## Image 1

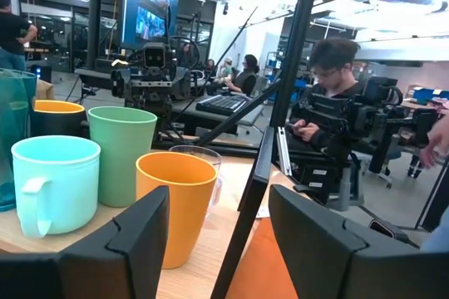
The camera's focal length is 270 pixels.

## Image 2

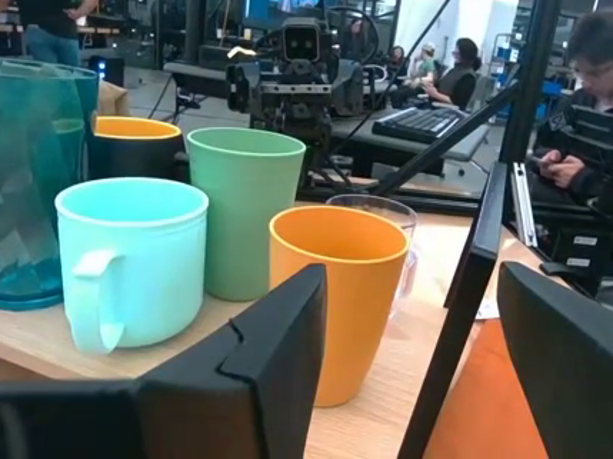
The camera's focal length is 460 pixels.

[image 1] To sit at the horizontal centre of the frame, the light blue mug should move right.
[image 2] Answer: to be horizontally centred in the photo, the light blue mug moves right.
